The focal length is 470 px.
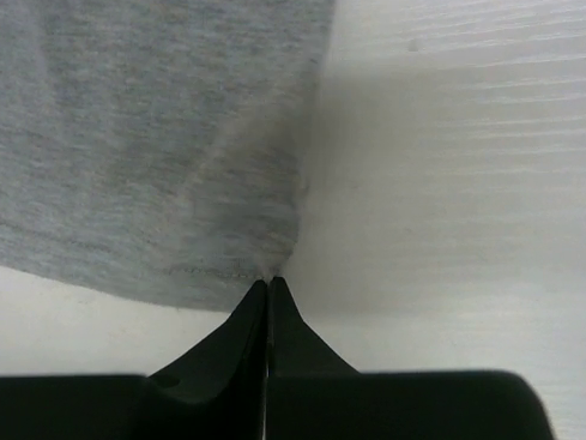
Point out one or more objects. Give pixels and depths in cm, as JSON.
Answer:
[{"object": "grey cloth", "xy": [118, 94], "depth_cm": 14.2}]

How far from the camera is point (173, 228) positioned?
158mm

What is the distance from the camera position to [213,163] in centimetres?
14.6

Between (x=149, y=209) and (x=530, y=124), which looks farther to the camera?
(x=149, y=209)

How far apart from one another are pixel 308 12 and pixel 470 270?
0.286 feet

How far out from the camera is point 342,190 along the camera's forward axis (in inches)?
5.56

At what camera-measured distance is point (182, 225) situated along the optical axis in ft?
0.515

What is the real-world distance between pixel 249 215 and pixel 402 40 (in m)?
0.067

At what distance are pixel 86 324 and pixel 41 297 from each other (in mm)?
21

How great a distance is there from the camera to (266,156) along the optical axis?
0.141 metres

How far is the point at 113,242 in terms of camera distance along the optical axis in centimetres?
16.6

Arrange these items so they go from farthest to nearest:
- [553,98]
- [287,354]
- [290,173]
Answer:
1. [290,173]
2. [553,98]
3. [287,354]

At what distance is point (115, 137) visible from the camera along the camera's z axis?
0.487ft

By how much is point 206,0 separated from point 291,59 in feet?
0.091

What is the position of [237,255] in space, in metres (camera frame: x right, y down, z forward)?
(-0.018, 0.012, 0.157)

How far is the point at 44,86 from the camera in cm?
14.7

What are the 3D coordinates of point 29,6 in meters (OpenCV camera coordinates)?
(-0.078, -0.063, 0.138)

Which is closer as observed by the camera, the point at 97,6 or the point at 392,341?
the point at 97,6
